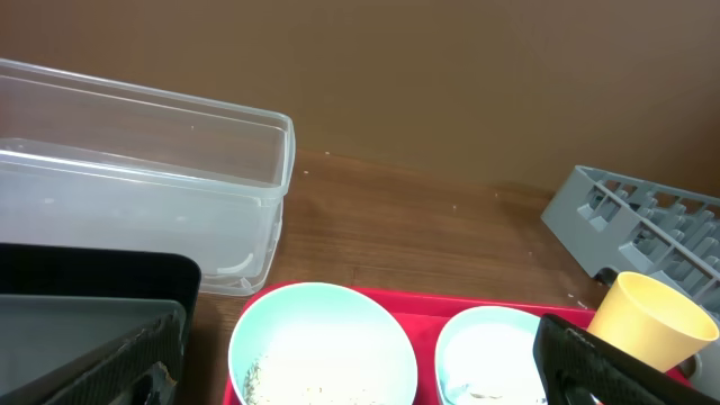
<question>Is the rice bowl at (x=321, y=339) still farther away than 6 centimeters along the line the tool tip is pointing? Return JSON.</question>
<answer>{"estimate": true}</answer>
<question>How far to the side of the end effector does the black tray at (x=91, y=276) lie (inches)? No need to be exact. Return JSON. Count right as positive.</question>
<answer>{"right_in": -8}</answer>
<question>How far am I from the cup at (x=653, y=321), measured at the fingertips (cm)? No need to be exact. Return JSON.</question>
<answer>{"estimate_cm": 31}</answer>
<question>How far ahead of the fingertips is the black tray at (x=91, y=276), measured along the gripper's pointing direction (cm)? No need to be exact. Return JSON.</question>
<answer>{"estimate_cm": 14}</answer>
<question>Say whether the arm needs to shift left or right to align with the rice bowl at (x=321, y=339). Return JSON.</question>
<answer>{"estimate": "left"}</answer>
